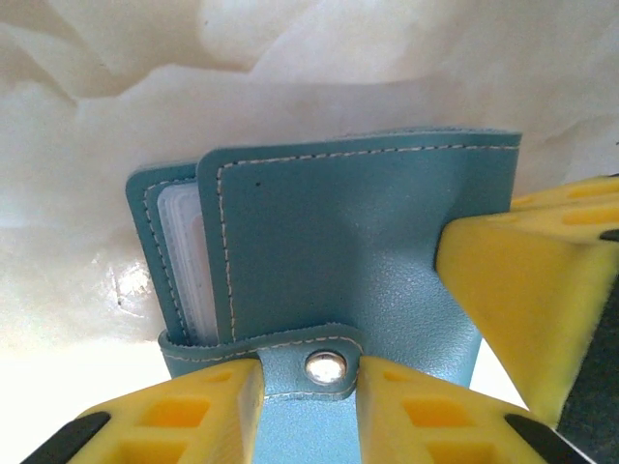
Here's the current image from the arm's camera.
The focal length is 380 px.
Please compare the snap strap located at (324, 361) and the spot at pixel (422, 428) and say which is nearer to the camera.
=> the spot at pixel (422, 428)
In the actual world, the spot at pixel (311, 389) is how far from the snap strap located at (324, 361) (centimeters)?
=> 1.0 cm
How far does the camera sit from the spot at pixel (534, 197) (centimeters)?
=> 8.9 cm
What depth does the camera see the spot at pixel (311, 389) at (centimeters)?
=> 8.9 cm
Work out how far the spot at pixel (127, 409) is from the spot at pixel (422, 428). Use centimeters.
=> 5.0 cm
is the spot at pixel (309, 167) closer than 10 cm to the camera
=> yes
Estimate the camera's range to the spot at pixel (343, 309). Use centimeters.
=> 8.5 cm
